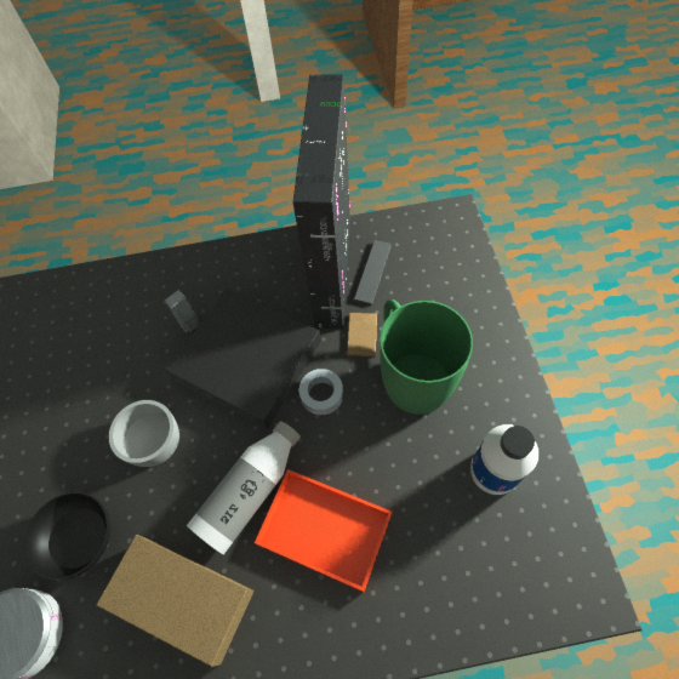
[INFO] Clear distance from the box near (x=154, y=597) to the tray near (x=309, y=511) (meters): 0.042
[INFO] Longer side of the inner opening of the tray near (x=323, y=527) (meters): 0.118
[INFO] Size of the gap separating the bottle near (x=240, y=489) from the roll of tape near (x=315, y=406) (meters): 0.036
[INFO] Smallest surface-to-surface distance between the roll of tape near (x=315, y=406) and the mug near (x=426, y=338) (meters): 0.049
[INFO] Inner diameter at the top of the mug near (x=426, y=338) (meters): 0.092
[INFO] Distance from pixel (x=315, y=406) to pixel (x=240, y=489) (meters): 0.131
